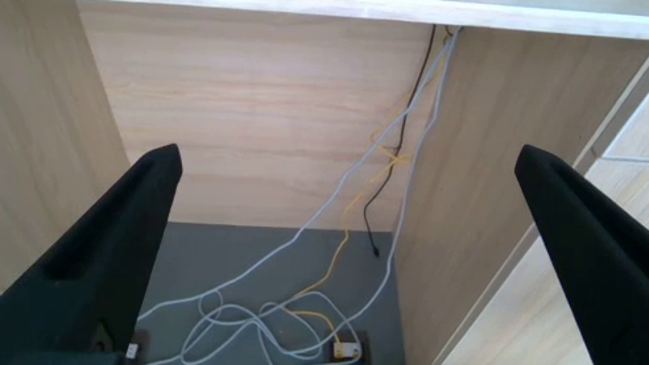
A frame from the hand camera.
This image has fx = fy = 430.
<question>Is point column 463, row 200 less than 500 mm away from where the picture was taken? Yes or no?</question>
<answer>No</answer>
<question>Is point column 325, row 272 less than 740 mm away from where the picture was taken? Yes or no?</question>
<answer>No</answer>
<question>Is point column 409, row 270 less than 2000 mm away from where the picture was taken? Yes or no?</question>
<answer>Yes</answer>
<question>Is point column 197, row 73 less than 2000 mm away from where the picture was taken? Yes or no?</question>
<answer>Yes</answer>
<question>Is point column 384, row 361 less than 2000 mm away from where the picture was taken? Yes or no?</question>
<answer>Yes</answer>
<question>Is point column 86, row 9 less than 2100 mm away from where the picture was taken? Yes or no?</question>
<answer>Yes</answer>
